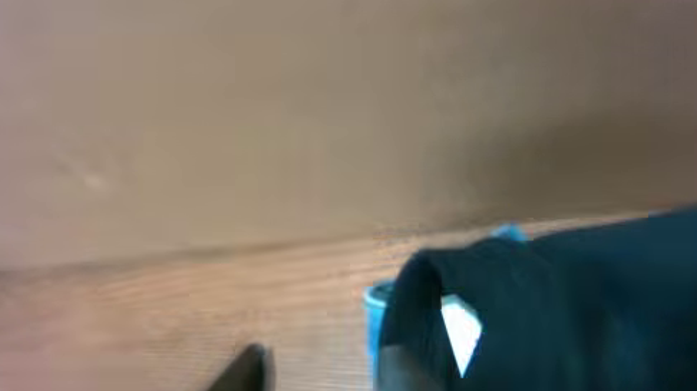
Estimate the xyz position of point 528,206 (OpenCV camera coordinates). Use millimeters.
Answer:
(119, 8, 315)

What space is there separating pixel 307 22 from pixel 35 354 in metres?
0.430

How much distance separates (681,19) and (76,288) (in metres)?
0.501

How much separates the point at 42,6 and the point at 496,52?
185mm

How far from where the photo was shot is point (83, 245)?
1.344 ft

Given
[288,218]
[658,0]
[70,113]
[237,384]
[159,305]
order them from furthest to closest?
[159,305]
[288,218]
[70,113]
[658,0]
[237,384]

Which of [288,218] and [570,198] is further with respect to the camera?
[288,218]

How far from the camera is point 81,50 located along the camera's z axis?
7.80 inches

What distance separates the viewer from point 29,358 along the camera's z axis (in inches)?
16.58

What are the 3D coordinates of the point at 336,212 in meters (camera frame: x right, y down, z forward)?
(-0.009, 0.012, 0.331)

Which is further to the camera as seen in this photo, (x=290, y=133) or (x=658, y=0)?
(x=290, y=133)

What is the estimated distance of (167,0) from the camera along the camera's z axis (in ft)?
0.575

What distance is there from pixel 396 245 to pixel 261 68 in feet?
0.597

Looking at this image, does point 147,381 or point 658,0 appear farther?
point 147,381

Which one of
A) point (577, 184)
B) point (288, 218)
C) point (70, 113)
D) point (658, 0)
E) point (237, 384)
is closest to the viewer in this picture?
point (237, 384)

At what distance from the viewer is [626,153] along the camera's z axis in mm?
257

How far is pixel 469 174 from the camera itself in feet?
0.922

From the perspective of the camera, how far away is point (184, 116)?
9.37 inches

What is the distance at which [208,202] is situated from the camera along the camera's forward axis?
0.324 meters

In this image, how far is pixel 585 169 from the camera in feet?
0.895

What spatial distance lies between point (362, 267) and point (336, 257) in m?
0.023

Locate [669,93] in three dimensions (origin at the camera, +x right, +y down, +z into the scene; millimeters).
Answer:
(144, -46, 216)
